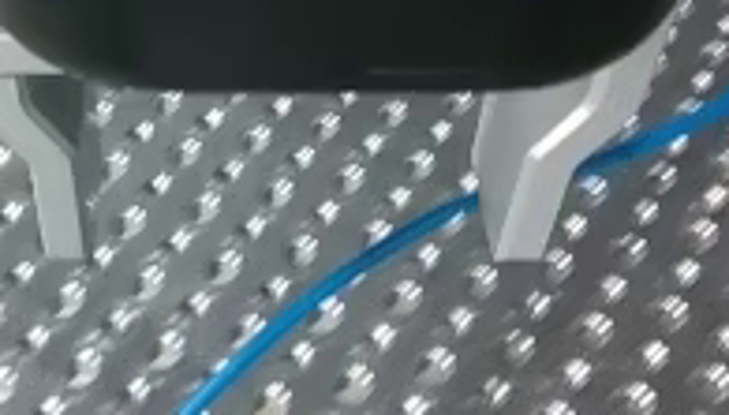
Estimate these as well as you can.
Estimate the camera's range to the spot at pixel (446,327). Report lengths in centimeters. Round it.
Roughly 28cm.
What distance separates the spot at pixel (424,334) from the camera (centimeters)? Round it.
Its depth is about 28cm.
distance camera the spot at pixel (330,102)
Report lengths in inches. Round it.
About 13in.
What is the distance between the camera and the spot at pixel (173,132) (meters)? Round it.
About 0.31m.
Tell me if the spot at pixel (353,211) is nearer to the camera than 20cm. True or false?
false
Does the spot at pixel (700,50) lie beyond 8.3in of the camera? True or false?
true
